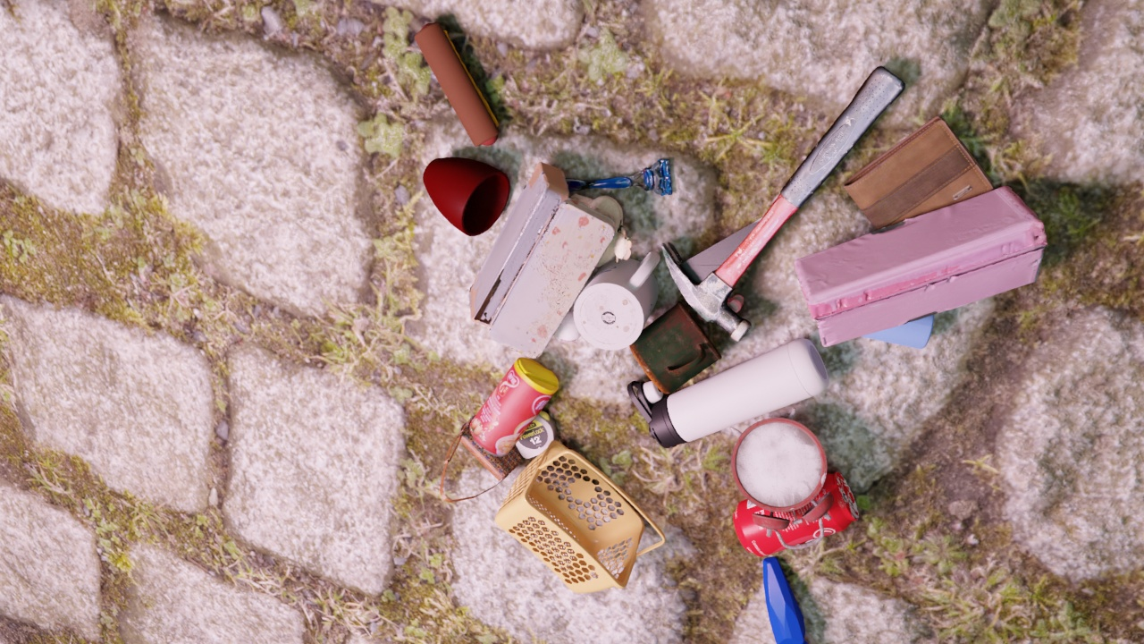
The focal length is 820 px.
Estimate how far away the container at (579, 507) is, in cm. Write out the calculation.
Endpoints: (517, 476), (630, 575)
Real size ≈ 19.9 cm
Size in pixels = √((630 − 517)² + (575 − 476)²) = 150 px
Depth = focal length × real size / size in pixels = 820 × 19.9 / 150 = 108.8 cm
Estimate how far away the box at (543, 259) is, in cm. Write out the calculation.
Endpoints: (577, 202), (494, 340)
Real size ≈ 19.5 cm
Size in pixels = √((577 − 494)² + (340 − 202)²) = 161 px
Depth = focal length × real size / size in pixels = 820 × 19.5 / 161 = 99.3 cm
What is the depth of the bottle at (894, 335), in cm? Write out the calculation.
Endpoints: (822, 345), (933, 317)
Real size ≈ 13.0 cm
Size in pixels = √((933 − 822)² + (345 − 317)²) = 114 px
Depth = focal length × real size / size in pixels = 820 × 13.0 / 114 = 93.5 cm
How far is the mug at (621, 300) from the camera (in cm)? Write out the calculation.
Endpoints: (655, 250), (597, 347)
Real size ≈ 13.5 cm
Size in pixels = √((655 − 597)² + (347 − 250)²) = 113 px
Depth = focal length × real size / size in pixels = 820 × 13.5 / 113 = 98.0 cm
